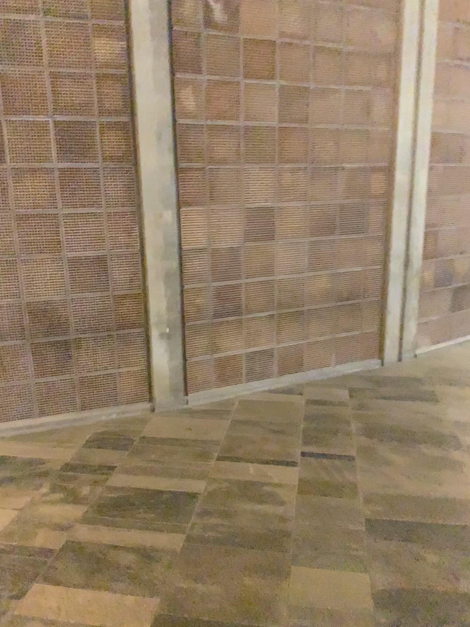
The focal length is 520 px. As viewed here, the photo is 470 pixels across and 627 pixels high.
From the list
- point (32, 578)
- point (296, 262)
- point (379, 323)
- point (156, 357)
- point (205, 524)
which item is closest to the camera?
point (32, 578)

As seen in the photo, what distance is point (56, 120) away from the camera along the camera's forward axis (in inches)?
115

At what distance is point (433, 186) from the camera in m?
4.18

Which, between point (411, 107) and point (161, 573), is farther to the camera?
point (411, 107)

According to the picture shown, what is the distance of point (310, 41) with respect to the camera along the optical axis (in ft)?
11.2

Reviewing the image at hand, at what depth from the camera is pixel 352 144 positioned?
146 inches

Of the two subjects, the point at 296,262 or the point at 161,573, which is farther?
the point at 296,262

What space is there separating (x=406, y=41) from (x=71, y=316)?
3004mm

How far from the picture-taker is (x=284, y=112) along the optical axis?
3.43m

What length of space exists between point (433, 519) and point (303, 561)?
0.65 metres

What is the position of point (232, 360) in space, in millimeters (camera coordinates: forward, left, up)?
(3664, 10, -376)

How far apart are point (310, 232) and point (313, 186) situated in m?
0.32

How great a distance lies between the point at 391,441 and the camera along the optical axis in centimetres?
298

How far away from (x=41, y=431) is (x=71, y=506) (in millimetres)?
882

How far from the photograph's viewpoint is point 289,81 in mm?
3396

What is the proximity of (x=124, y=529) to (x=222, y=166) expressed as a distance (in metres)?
2.19

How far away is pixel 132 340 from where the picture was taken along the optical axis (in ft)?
10.9

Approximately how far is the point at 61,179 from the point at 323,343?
7.18 ft

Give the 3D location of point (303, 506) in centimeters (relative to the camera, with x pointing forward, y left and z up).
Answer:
(240, -32, -92)

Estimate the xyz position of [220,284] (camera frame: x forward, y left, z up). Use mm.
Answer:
(3502, 92, 151)

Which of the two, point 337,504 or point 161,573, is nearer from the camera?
point 161,573

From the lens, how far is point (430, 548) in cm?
211

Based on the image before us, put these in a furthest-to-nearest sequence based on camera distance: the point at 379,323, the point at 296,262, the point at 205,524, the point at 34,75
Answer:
the point at 379,323 > the point at 296,262 > the point at 34,75 > the point at 205,524
